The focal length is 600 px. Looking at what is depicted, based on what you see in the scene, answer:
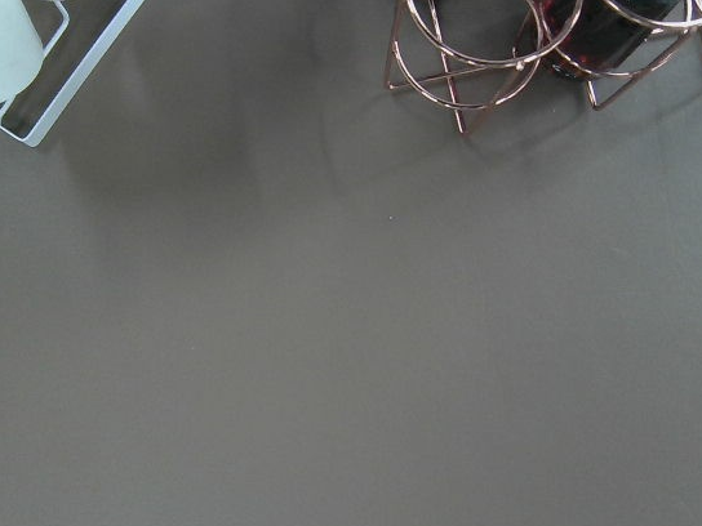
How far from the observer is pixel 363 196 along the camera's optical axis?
0.398 metres

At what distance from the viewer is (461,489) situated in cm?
38.1

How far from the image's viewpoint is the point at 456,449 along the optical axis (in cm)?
38.4

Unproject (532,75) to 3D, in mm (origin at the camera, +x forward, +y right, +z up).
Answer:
(376, 112, 116)

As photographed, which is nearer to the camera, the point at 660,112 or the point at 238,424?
the point at 238,424

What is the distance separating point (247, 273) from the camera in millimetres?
391

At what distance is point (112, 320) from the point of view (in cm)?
38.7

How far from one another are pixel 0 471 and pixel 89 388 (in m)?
0.077

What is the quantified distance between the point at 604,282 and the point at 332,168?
0.631 ft

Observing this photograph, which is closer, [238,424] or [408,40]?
[238,424]

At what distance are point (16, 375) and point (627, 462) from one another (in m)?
0.397

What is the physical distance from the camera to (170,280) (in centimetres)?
39.0

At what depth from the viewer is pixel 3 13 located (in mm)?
291

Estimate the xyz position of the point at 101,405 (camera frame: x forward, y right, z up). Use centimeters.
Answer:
(38.1, -16.1, -9.2)

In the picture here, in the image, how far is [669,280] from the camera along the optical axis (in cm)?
39.6

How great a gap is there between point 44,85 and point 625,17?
0.355 meters
